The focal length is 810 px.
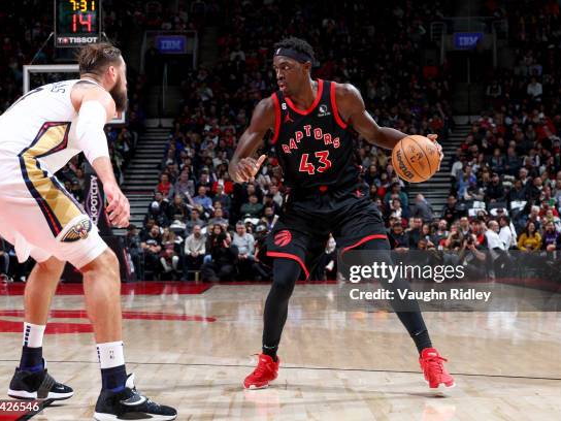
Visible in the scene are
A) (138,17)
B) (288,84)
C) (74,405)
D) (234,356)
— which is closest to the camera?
(74,405)

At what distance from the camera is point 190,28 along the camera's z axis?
2375cm

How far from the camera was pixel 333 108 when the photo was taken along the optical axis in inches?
177

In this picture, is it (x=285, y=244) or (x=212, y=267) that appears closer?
(x=285, y=244)

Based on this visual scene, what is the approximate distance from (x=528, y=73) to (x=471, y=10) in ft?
12.7

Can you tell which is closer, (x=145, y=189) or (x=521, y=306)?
(x=521, y=306)

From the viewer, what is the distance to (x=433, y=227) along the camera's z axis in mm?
13828

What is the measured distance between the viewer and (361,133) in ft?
15.1

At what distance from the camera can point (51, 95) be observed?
359cm

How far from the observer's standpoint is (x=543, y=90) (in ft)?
67.5

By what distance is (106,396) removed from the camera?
133 inches

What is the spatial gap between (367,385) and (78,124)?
2.03 meters

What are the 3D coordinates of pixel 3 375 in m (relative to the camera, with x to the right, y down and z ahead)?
(-1.54, 0.91, 4.47)

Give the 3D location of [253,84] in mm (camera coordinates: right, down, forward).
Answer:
(-700, -3235, 20641)

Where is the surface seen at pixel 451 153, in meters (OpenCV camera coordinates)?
(4.13, -1.38, 19.48)

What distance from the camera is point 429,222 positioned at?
14266 mm

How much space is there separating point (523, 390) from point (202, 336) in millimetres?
2946

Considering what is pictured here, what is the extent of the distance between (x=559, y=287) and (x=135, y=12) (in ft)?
57.5

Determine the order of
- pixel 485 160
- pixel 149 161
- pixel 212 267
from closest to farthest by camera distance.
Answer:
pixel 212 267
pixel 485 160
pixel 149 161

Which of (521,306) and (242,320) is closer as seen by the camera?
(242,320)

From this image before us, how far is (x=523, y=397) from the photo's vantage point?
12.7ft

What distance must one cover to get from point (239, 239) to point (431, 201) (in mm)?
5764

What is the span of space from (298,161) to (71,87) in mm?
1423
